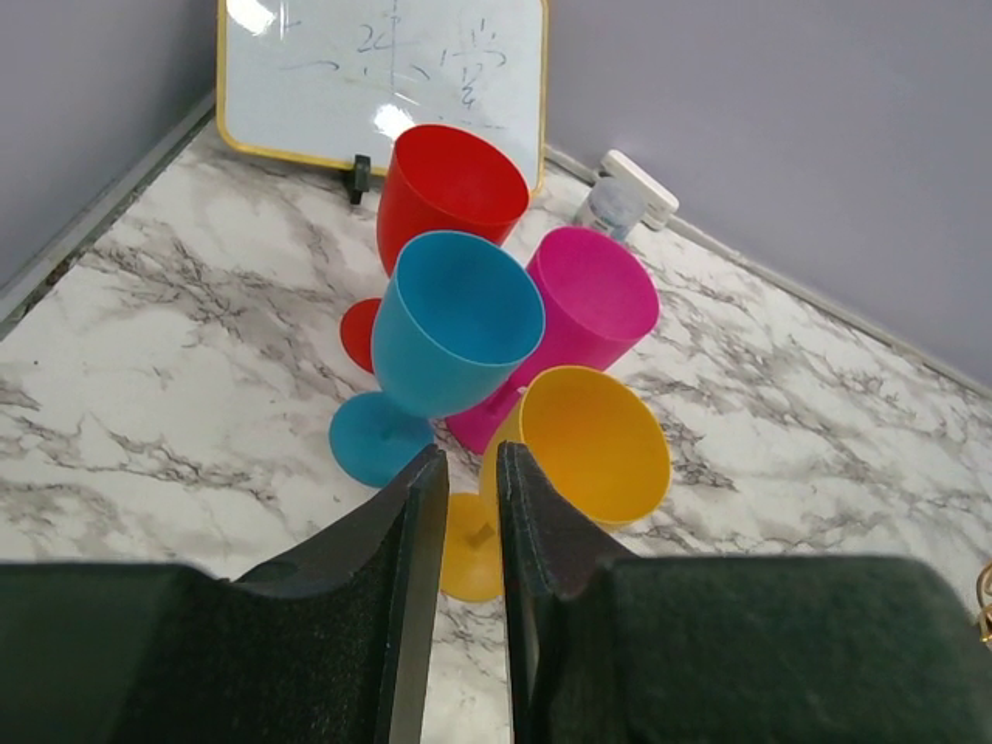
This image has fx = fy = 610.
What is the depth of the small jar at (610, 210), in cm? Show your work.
Physical size ~ 5.5 cm
Edges: (588, 196), (634, 225)
Apparent size = sqrt((634 - 588)**2 + (225 - 196)**2) = 54 px
Depth = focal length * physical size / apparent size = 610 * 5.5 / 54 = 62.1 cm
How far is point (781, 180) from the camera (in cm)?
70.1
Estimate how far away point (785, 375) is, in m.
0.671
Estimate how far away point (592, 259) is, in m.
0.386
